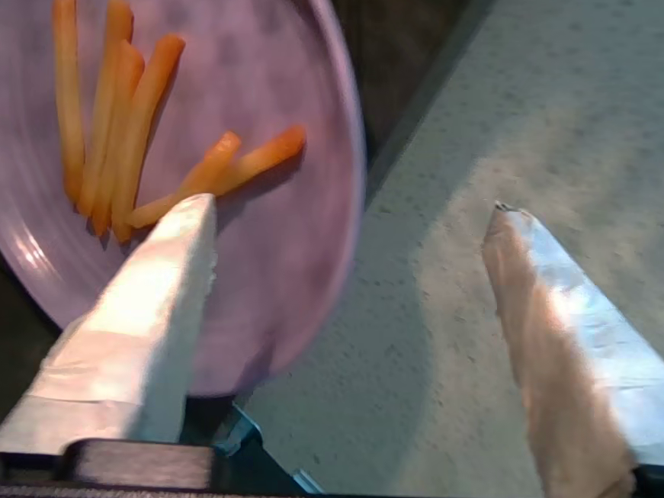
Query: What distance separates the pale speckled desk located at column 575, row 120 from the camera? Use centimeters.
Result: Its depth is about 18.6 cm.
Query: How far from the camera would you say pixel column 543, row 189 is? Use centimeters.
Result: Close to 19.8 cm.
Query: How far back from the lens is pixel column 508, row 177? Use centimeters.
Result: Around 20.3 cm.
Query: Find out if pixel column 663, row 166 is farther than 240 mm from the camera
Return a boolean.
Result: False
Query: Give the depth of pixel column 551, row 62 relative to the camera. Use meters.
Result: Roughly 0.184 m from the viewpoint.
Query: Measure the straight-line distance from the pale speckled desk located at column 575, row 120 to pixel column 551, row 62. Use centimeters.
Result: Estimated: 2.3 cm.
